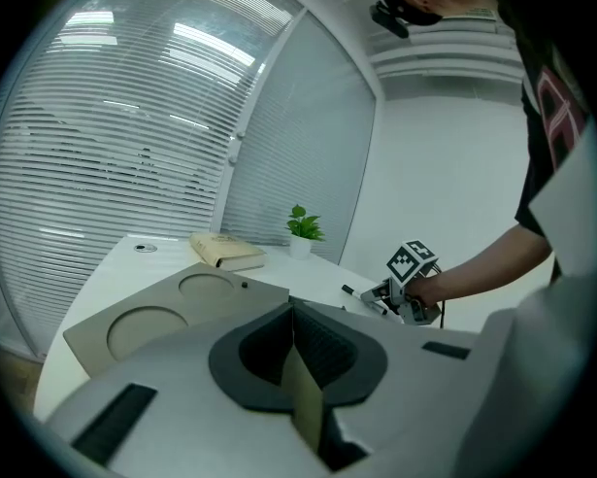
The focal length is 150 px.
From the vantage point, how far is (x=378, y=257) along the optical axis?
1166 millimetres

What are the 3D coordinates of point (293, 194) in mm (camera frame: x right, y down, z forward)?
(-24, -227, 730)

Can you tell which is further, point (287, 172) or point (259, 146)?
point (287, 172)

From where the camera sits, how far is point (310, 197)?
0.82 m

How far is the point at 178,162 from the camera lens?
1.168 ft

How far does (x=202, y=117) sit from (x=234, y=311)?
1.944ft

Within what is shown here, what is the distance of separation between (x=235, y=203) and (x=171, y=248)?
287 millimetres

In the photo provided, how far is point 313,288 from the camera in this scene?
38.5 cm

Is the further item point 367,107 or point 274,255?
point 367,107

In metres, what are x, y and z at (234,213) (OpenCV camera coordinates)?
(-0.257, -0.103, 0.553)

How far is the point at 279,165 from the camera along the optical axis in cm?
62.3

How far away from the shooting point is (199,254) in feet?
1.20

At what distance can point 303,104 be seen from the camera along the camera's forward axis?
594mm

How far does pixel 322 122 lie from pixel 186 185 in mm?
782

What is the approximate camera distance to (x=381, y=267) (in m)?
1.15

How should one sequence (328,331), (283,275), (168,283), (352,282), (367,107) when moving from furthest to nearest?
(367,107), (352,282), (283,275), (168,283), (328,331)

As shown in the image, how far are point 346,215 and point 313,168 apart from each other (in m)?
0.52

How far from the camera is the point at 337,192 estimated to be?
0.98m

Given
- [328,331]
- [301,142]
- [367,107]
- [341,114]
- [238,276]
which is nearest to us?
[328,331]

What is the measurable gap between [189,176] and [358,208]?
123.5 cm

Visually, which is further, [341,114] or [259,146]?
[341,114]

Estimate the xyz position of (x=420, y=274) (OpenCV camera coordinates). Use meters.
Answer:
(0.251, 0.073, 0.248)

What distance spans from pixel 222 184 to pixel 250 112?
303 mm
